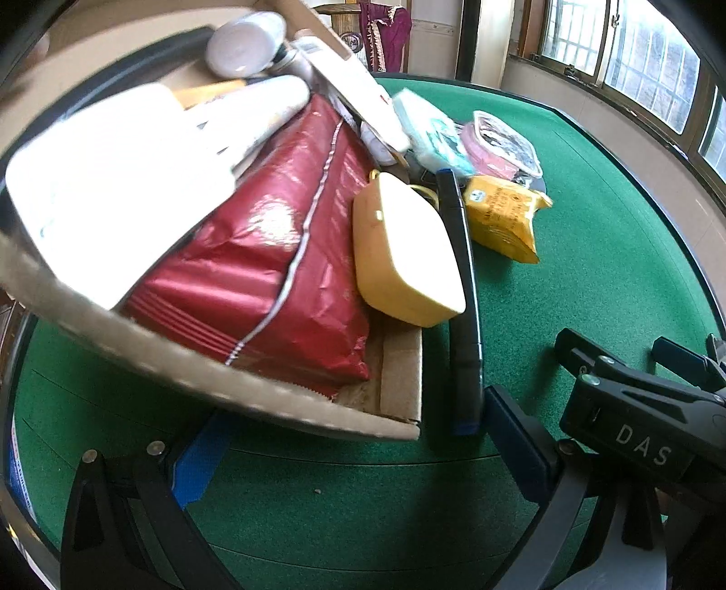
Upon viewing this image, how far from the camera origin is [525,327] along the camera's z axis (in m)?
0.132

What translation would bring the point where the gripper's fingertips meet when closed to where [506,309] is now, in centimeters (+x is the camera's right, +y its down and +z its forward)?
(7.9, -3.3, 0.8)

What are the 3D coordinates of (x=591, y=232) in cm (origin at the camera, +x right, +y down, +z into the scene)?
(20.3, -6.5, 17.9)

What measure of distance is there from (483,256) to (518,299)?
0.035 metres

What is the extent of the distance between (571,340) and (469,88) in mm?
624

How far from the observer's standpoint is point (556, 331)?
13.1cm

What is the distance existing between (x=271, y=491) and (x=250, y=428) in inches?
1.17

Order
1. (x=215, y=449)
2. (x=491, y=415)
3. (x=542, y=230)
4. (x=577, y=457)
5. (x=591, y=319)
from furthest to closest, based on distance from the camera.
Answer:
(x=542, y=230), (x=591, y=319), (x=491, y=415), (x=215, y=449), (x=577, y=457)

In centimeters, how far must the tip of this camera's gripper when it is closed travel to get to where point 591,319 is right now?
14.9

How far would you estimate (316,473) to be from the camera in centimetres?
9.8

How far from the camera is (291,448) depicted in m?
0.104

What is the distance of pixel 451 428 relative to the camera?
4.23 inches

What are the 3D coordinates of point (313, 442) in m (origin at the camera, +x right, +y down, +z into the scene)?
(-0.020, 0.057, 0.106)

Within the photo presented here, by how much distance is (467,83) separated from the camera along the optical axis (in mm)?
456

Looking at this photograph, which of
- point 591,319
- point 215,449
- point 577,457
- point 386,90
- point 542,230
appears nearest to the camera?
point 577,457

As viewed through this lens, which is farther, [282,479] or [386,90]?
[386,90]

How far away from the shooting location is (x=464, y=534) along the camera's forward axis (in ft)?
0.266

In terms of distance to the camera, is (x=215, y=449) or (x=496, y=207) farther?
(x=496, y=207)

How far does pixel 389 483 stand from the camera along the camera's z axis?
96mm

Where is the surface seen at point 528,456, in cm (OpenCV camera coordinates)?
(5.1, 4.6, 6.5)

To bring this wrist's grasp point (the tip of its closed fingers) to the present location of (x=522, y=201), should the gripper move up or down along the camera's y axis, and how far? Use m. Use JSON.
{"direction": "up", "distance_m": 0.096}

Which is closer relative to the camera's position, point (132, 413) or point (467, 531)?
point (467, 531)

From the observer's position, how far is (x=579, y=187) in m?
0.222

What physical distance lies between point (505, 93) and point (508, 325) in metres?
0.659

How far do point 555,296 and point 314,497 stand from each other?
0.170 metres

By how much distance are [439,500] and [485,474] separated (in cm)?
2.3

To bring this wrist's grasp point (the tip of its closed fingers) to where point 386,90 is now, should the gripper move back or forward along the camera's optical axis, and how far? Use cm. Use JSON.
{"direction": "forward", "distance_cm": 23.7}
